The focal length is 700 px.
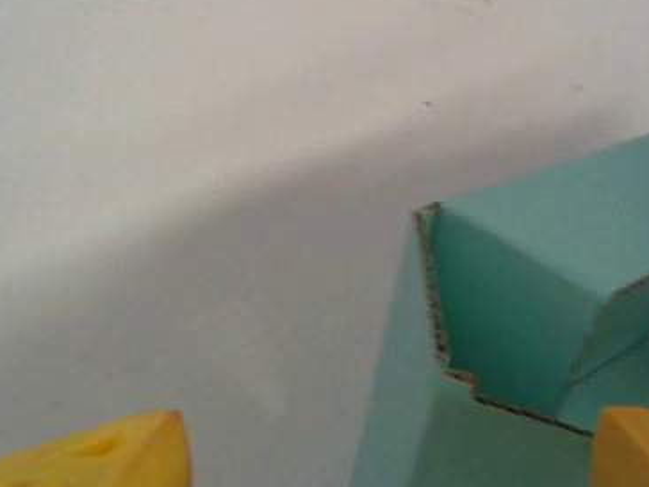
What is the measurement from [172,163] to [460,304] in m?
0.134

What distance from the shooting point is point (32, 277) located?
0.196 metres

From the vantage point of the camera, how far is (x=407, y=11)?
33.2 cm

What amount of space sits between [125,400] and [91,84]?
112 mm

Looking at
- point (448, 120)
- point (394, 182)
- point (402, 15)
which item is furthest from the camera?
point (402, 15)

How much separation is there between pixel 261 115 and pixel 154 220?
6.4cm

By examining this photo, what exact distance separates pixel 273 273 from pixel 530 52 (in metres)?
0.207

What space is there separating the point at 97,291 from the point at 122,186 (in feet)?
0.124

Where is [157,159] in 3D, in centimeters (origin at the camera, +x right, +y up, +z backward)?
(-5.4, 2.8, -23.2)

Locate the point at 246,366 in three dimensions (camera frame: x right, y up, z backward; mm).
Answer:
(-21, -34, -203)

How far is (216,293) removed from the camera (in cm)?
21.2

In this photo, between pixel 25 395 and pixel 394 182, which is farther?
pixel 394 182

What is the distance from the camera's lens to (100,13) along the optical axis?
10.24 inches

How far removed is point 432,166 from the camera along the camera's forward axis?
0.903ft

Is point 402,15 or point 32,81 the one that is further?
point 402,15

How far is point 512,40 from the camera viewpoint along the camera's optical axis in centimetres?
35.0

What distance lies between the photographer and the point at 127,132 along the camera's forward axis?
23.4cm

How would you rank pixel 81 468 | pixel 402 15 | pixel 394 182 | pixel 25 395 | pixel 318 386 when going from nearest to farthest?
pixel 81 468, pixel 25 395, pixel 318 386, pixel 394 182, pixel 402 15

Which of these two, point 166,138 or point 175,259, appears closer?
point 175,259

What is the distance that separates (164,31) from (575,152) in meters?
0.187

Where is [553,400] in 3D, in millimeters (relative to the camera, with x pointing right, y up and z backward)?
(40, -27, -122)

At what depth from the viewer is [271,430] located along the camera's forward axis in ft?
0.639

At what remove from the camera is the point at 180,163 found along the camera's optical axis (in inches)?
9.23
